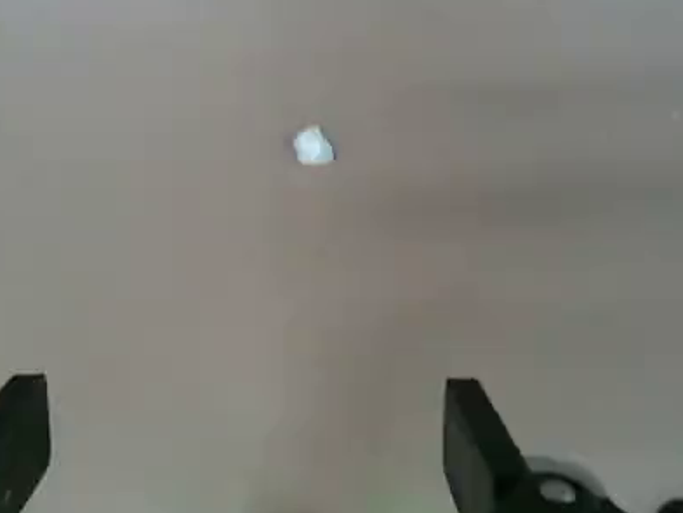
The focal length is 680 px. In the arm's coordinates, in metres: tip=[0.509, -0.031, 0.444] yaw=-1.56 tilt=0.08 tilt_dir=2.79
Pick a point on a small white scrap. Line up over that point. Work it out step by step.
Small white scrap: pixel (311, 146)
Spot straight below the gripper: (300, 125)
Offset right in the picture ≈ 0.010 m
Offset up in the picture ≈ -0.017 m
Picture right, in the arm's axes = (cos(yaw), sin(yaw)) = (cos(-1.56), sin(-1.56)) = (0.011, -1.000)
Picture up, in the arm's axes = (-sin(yaw), cos(yaw)) = (1.000, 0.011)
Move = offset right × picture right + offset up × picture up = 0.010 × (0.011, -1.000) + (-0.017) × (1.000, 0.011) = (-0.017, -0.010) m
New position = tip + move = (0.509, -0.031) + (-0.017, -0.010) = (0.492, -0.041) m
Distance to move = √((-0.017)² + (-0.010)²) = 0.01972 m
Already lined up (within 0.02 m)? 0.01972 < 0.02, so yes
